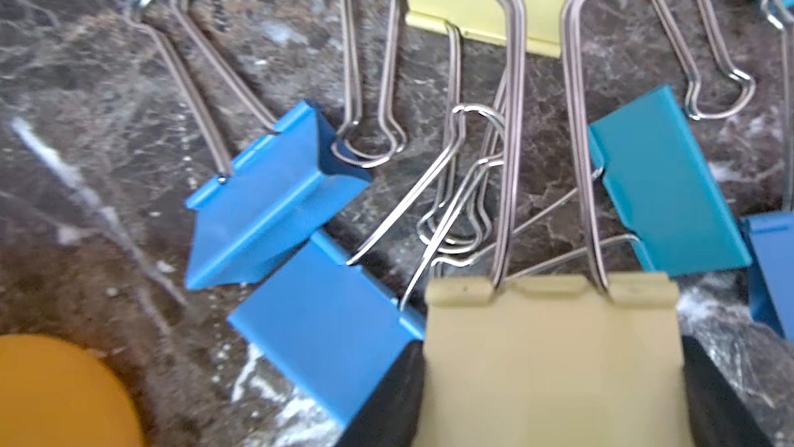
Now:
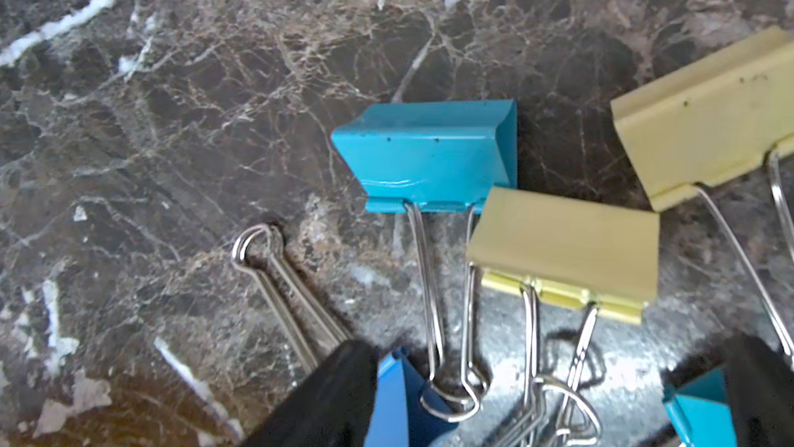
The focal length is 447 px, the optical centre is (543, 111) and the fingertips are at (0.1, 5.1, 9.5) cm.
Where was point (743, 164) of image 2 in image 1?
out of view
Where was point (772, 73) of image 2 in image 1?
out of view
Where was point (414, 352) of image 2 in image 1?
[329, 111]
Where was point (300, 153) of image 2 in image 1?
out of view
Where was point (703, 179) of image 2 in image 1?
out of view
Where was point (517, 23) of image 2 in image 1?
out of view
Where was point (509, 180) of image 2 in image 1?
out of view
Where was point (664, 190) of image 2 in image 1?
out of view
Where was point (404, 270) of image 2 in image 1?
[324, 26]
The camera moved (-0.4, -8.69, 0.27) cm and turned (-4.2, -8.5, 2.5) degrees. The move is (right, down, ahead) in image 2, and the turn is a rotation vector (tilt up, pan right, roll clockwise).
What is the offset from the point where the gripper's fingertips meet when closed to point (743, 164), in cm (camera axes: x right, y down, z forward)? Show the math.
Match in image 1: out of view, so can't triangulate
Estimated depth ≈ 12.6 cm
Right of the camera = (x - centre x) * depth / focal length = (743 - 543) * 12.6 / 447 = 5.6 cm
Down from the camera = (y - centre y) * depth / focal length = (164 - 111) * 12.6 / 447 = 1.5 cm
From the fingertips = (right, down, depth) - fingertips = (5.6, 1.5, 12.6) - (0.1, 5.1, 9.5) = (5.5, -3.6, 3.1) cm
Would the fingertips close on that exact spot? no
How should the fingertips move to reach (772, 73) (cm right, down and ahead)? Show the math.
Match in image 1: out of view, so can't triangulate
Estimated depth ≈ 10.9 cm
Right of the camera = (x - centre x) * depth / focal length = (772 - 543) * 10.9 / 447 = 5.6 cm
Down from the camera = (y - centre y) * depth / focal length = (73 - 111) * 10.9 / 447 = -0.9 cm
From the fingertips = (right, down, depth) - fingertips = (5.6, -0.9, 10.9) - (0.1, 5.1, 9.5) = (5.5, -6.0, 1.4) cm
Would the fingertips close on that exact spot? no
